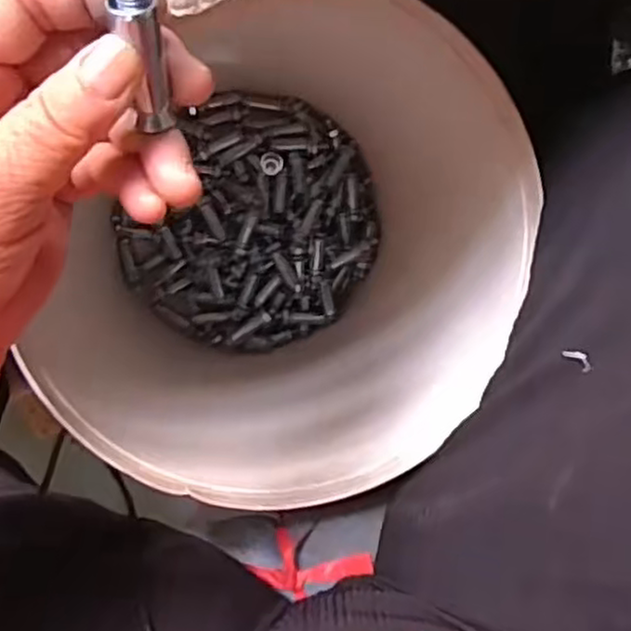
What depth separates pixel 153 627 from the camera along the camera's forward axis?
0.369 metres

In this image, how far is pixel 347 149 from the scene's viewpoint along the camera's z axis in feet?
2.283

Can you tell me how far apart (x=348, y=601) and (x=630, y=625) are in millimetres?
138

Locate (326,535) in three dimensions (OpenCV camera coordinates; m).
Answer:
(0.005, 0.134, 0.460)

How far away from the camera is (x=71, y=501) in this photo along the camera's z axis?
14.74 inches

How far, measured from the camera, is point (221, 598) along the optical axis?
406mm

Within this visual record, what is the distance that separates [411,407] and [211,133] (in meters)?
0.361

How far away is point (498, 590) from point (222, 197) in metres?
0.445

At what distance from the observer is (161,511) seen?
62.1 cm

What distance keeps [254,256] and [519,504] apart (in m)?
0.384

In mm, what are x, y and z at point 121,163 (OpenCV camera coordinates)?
(-59, -47, 204)

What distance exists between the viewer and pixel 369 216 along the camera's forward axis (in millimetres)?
726

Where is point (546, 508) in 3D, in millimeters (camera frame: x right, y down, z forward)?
(114, 93, 368)

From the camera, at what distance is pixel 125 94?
0.180m

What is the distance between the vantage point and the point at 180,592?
1.283 ft

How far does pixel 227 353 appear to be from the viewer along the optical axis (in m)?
0.722
